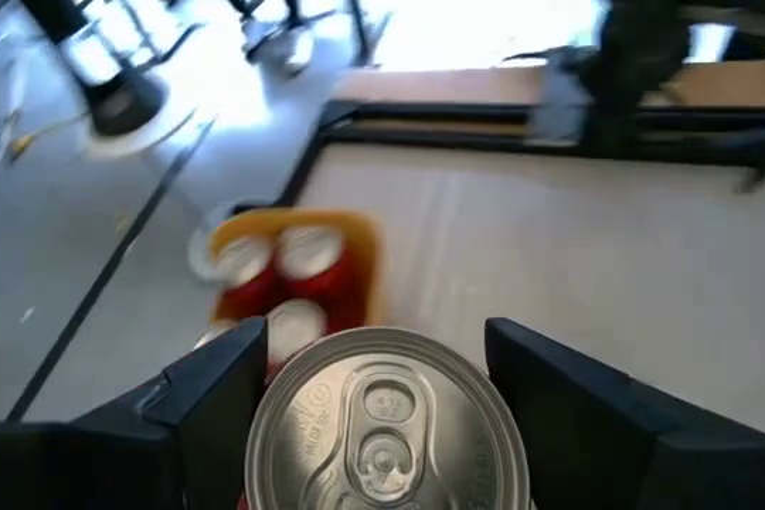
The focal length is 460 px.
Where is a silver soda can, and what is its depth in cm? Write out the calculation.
Location: (383, 432)
Edges: (255, 418), (512, 418)
Size in pixels = 512 - 255 = 257 px
Real size: about 4.8 cm
Depth = focal length * real size / size in pixels = 460 * 4.8 / 257 = 8.6 cm
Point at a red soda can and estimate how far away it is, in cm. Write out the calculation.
Location: (316, 268)
Edges: (314, 227), (319, 302)
Size in pixels = sqrt((319 - 314)^2 + (302 - 227)^2) = 75 px
Real size: about 7.2 cm
Depth = focal length * real size / size in pixels = 460 * 7.2 / 75 = 44.2 cm
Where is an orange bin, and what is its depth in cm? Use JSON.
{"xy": [264, 221], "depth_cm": 46.5}
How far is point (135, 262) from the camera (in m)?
2.00
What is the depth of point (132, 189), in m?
2.33
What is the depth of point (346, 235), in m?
0.45
